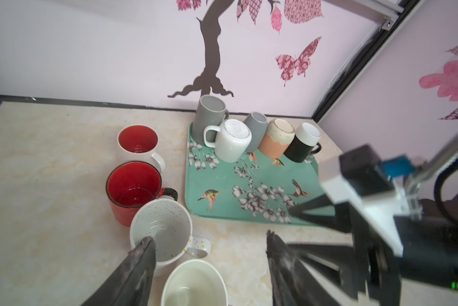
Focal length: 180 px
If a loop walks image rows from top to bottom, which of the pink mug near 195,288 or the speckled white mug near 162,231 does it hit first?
The speckled white mug.
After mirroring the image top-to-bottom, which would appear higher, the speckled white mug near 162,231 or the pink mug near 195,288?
The pink mug.
